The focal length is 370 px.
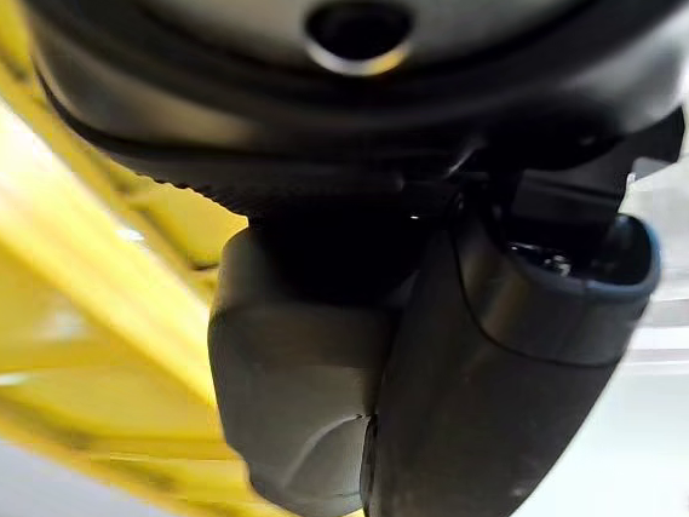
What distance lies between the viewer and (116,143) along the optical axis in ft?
0.201

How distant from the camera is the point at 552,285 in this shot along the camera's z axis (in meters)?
0.051

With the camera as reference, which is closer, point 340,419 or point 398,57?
point 398,57

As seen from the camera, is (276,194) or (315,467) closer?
(276,194)

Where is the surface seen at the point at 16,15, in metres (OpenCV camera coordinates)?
(-0.145, -0.108, 0.173)

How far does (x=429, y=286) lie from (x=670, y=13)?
0.149 ft

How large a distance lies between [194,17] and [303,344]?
0.184ft

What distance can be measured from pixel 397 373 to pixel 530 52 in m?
0.056

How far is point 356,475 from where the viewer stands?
3.91 inches

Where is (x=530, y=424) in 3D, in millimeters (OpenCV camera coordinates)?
(32, 29, 61)

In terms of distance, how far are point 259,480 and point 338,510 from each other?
2.7 centimetres

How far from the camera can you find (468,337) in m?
0.059

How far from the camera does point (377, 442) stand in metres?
0.080

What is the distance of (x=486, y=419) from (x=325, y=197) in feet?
0.160

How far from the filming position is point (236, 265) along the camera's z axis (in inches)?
3.25

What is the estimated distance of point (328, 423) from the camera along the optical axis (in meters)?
0.087

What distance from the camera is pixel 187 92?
0.171 feet

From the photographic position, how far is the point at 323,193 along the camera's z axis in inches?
2.55

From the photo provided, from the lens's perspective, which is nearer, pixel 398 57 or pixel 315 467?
pixel 398 57

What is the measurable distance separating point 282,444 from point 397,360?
44mm

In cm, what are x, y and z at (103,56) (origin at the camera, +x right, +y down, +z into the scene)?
(-3.0, -2.5, 4.9)
